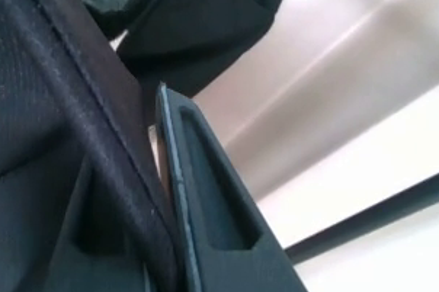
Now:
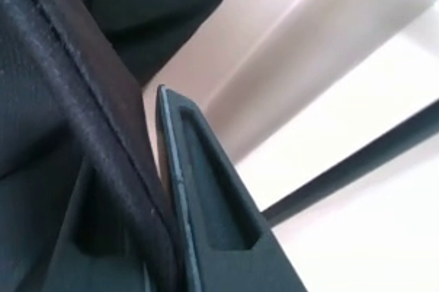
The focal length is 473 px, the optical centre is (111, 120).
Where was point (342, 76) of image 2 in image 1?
[379, 119]
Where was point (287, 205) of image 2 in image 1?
[321, 241]
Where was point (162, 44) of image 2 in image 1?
[203, 72]
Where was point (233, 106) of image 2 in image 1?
[258, 144]
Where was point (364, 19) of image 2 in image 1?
[406, 65]
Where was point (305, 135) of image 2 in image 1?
[336, 175]
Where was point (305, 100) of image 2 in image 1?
[339, 140]
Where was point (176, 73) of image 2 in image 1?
[210, 102]
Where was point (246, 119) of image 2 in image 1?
[276, 154]
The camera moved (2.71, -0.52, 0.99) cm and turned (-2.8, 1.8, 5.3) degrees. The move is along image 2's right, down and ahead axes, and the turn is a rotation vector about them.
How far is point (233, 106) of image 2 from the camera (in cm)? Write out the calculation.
In image 1: (258, 144)
Lens distortion: small
With the camera's turn undone = (258, 144) rotated by (2.8, -1.8, -5.3) degrees = (242, 108)
Shift in x = 242 − 233 = 9 px, too small to triangulate
Depth by eye ≈ 75.6 cm
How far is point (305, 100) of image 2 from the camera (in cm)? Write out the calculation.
In image 1: (339, 140)
Lens distortion: small
With the camera's turn undone = (339, 140) rotated by (2.8, -1.8, -5.3) degrees = (321, 97)
Shift in x = 321 − 305 = 16 px
Pixels from centre = 321 − 111 = 210 px
Depth = (focal length × move right − pixels from centre × move ahead) / shift = (473 × 2.71 − 210 × 0.99) / 16 = (1281.83 − 207.9) / 16 = 1073.93 / 16 = 67.1 cm
